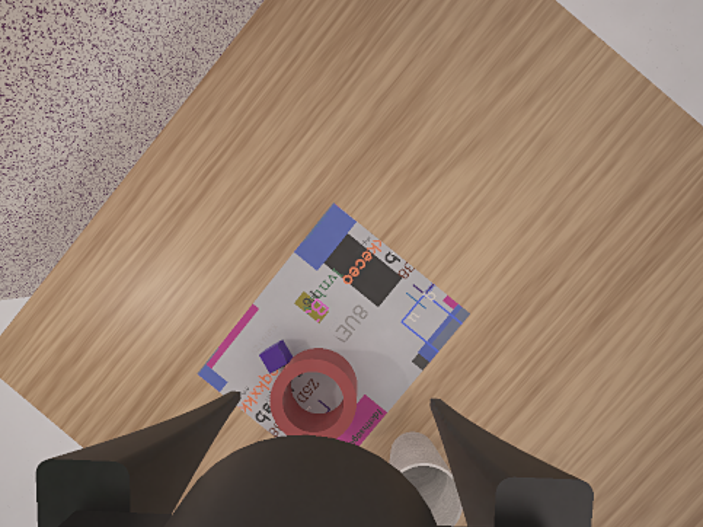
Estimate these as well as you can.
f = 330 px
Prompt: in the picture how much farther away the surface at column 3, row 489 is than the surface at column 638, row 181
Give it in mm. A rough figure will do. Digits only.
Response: 721

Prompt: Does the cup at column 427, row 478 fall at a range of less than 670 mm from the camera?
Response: yes

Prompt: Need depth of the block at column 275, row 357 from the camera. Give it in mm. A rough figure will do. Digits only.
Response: 423

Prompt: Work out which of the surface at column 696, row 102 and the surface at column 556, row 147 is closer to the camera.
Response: surface at column 556, row 147

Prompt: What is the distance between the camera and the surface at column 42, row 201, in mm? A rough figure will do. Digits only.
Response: 526

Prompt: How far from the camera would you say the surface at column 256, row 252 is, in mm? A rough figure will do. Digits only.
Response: 450

